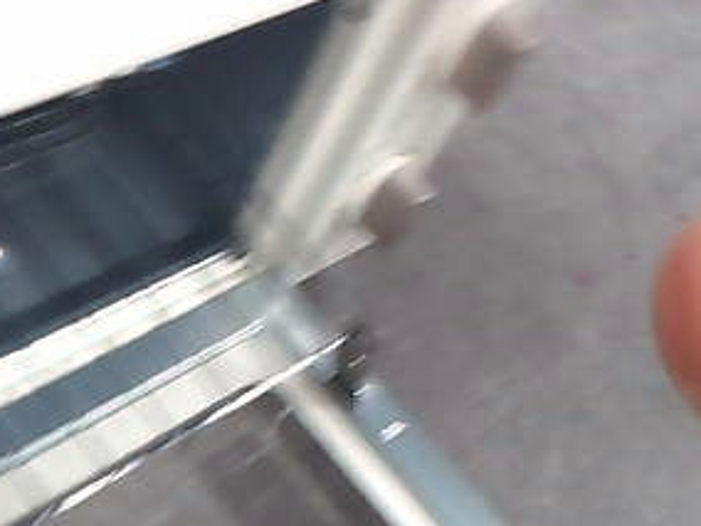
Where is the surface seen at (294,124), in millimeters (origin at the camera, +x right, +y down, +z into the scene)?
(-18, -44, 364)

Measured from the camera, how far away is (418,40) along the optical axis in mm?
351

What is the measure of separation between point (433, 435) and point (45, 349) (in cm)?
17.3

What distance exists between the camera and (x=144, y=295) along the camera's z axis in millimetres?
414

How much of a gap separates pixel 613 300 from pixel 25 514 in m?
0.323

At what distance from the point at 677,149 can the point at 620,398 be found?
189 mm

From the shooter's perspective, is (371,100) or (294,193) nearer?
(371,100)

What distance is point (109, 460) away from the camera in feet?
1.225

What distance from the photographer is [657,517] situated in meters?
0.494

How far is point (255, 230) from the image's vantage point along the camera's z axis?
0.404 meters

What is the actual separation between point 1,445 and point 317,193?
0.140m

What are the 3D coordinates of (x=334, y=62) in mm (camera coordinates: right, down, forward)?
(-5, -58, 338)

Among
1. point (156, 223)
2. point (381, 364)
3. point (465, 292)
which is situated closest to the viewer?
point (156, 223)

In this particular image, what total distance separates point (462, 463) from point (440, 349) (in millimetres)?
56

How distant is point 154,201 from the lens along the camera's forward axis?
0.449 meters

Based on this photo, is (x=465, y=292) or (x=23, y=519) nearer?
(x=23, y=519)

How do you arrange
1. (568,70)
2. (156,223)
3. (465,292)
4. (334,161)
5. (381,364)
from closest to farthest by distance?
(334,161), (156,223), (381,364), (465,292), (568,70)

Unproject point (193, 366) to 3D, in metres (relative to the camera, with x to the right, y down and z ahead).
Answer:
(-0.057, 0.038, 0.405)

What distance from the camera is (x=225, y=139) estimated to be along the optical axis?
0.401 meters

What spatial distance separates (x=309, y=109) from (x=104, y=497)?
0.158 m

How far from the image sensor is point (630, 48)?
70.4 cm

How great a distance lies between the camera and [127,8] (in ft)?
0.783

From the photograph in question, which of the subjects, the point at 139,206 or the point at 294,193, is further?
the point at 139,206
